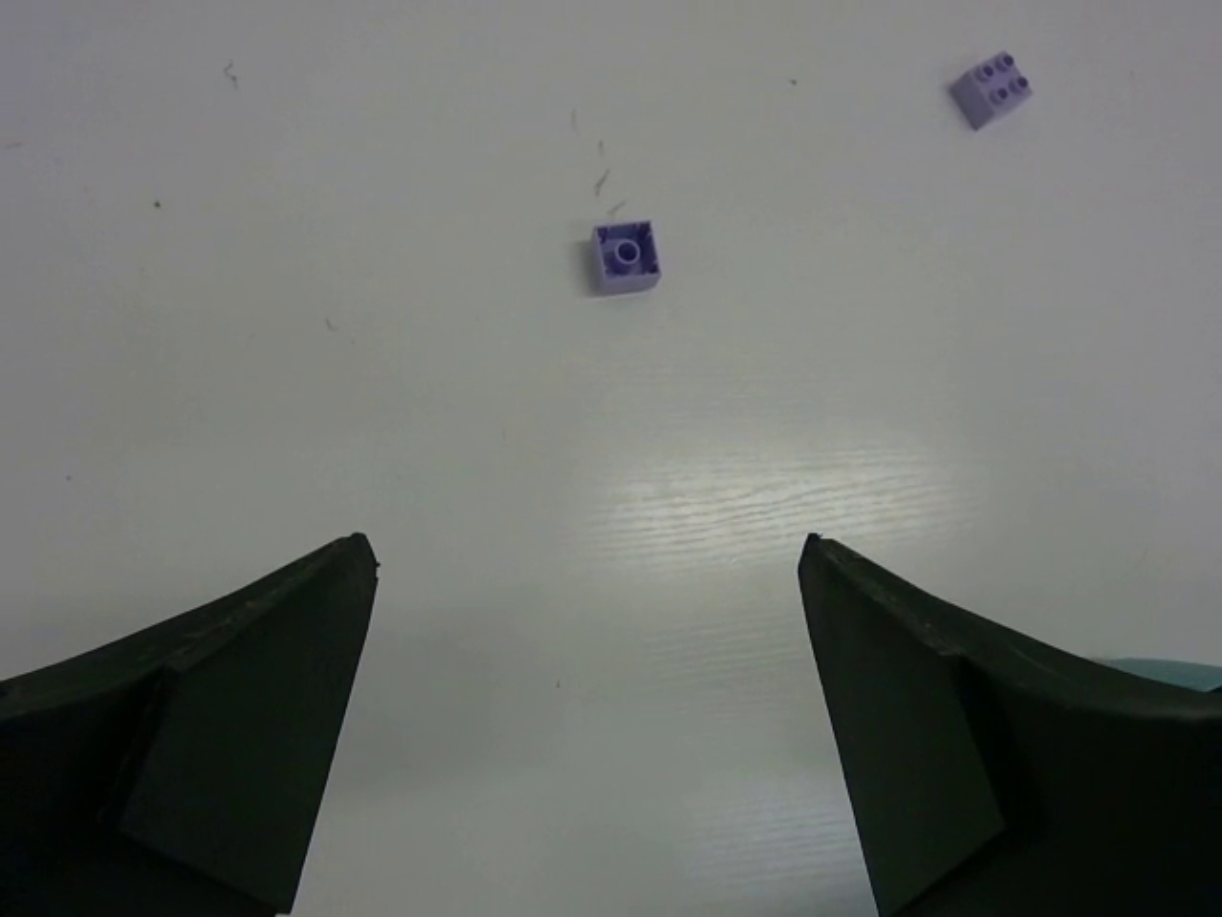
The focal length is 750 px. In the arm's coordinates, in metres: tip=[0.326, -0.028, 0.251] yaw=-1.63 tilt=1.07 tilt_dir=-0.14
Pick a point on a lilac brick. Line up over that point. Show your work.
Lilac brick: at (625, 256)
Where the gripper would land: (538, 585)
Gap right in the picture ≈ 0.045 m
Gap up in the picture ≈ 0.175 m
Picture right, in the arm's axes = (cos(yaw), sin(yaw)) = (cos(-1.63), sin(-1.63)) = (-0.059, -0.998)
Picture up, in the arm's axes = (-sin(yaw), cos(yaw)) = (0.998, -0.059)
Move = gap right × picture right + gap up × picture up = 0.045 × (-0.059, -0.998) + 0.175 × (0.998, -0.059) = (0.172, -0.055) m
Goal = tip + move = (0.326, -0.028) + (0.172, -0.055) = (0.498, -0.083) m
Distance to move = √(0.172² + (-0.055)²) = 0.181 m
Lined up before moving (within 0.02 m)? 0.181 ≥ 0.02, so no
